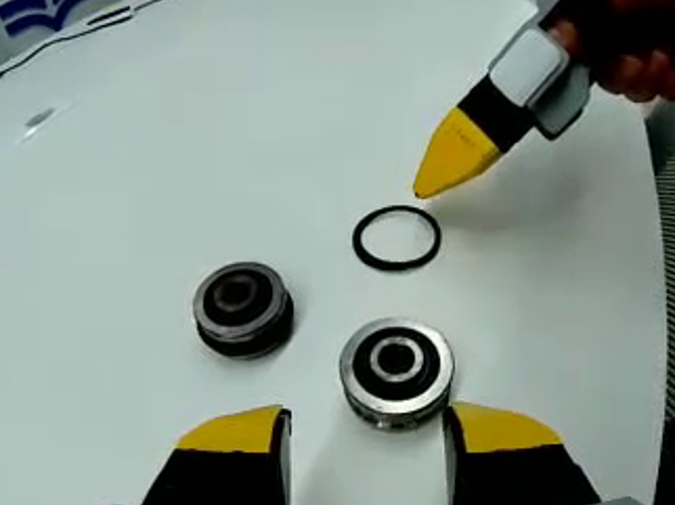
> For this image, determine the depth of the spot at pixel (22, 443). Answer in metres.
around 0.162 m
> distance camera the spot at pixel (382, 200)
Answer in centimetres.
around 25.4 cm
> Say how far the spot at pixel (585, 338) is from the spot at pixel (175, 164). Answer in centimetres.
around 28.7 cm
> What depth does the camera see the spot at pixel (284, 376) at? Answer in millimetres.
around 183 mm
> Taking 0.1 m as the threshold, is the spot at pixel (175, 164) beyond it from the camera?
yes
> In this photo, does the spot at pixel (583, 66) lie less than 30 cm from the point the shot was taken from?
yes
